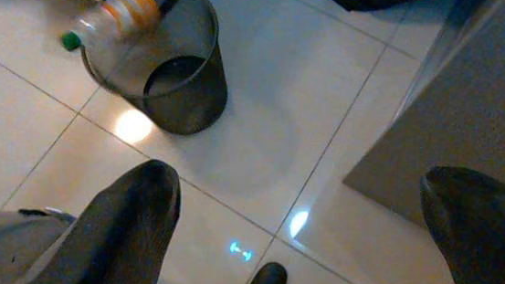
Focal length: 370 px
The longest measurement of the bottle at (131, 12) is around 178 millimeters.
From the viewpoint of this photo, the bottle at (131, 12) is 663 millimeters away.
